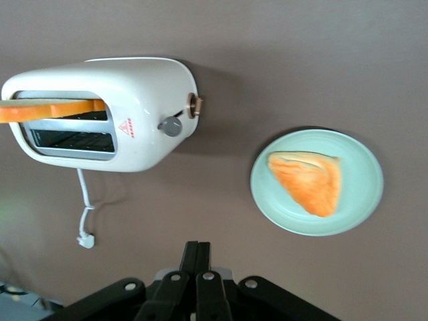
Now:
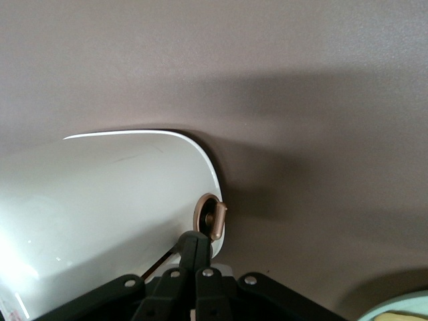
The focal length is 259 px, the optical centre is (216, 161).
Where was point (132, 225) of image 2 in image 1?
[167, 95]
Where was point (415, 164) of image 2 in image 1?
[287, 78]
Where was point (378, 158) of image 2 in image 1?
[273, 76]
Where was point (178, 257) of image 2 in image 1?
[183, 116]
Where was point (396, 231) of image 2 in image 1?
[279, 112]
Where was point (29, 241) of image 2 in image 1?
[135, 91]
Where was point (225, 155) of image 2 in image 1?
[199, 75]
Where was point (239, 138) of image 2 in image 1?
[207, 65]
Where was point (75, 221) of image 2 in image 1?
[148, 87]
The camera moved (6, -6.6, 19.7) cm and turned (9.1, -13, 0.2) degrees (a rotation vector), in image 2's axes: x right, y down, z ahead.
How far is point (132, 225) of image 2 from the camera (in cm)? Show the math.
Match in image 1: (167, 95)
Lens distortion: small
With the camera's turn undone = (167, 95) rotated by (-9.1, 13, -0.2) degrees = (227, 138)
Disparity in x = 227 - 132 = 95 px
Pixels from centre = 227 - 216 = 11 px
Depth = (focal length × move right - pixels from centre × move ahead) / disparity = (259 × 6 - 11 × 19.7) / 95 = (1554 - 216.7) / 95 = 1337.3 / 95 = 14.1 cm
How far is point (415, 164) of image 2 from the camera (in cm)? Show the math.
Match in image 1: (287, 78)
Lens distortion: small
With the camera's turn undone = (287, 78) rotated by (-9.1, 13, -0.2) degrees = (351, 116)
Disparity in x = 351 - 415 = -64 px
Pixels from centre = 351 - 216 = 135 px
Depth = (focal length × move right - pixels from centre × move ahead) / disparity = (259 × 6 - 135 × 19.7) / (-64) = (1554 - 2659.5) / (-64) = -1105.5 / (-64) = 17.3 cm
